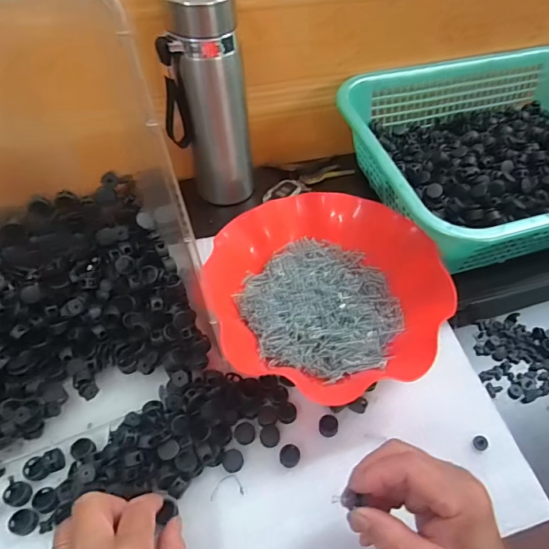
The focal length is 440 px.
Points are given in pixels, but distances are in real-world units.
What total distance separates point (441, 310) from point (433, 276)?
3.5cm

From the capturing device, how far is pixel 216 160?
1.781 ft

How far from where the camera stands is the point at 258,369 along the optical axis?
1.246 feet

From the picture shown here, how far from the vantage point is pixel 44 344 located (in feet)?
1.394

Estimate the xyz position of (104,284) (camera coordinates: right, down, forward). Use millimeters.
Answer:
(-154, 11, 432)

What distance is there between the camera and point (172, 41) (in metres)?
0.432

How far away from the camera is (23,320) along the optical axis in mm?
423

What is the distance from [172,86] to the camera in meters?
0.466

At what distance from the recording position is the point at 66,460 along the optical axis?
373 millimetres

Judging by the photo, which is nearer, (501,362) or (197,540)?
(197,540)

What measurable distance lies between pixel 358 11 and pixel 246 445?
1.656 ft

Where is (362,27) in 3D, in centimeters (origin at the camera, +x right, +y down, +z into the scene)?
(11.3, -30.5, 55.1)

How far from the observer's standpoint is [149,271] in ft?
1.342

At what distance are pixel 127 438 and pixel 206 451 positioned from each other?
6.3 centimetres

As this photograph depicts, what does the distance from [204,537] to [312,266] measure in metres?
0.261

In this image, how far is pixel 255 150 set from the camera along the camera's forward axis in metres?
0.591

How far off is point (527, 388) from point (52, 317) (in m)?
0.452

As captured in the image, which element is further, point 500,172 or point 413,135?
point 413,135

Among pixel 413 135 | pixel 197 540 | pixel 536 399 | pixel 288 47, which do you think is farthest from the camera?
pixel 413 135

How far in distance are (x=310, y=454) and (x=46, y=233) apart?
29.8 cm

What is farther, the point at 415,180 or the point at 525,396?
the point at 415,180

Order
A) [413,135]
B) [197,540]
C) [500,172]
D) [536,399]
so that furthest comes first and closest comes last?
1. [413,135]
2. [500,172]
3. [536,399]
4. [197,540]

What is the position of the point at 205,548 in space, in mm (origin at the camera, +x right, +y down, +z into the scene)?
(-50, 205, 327)
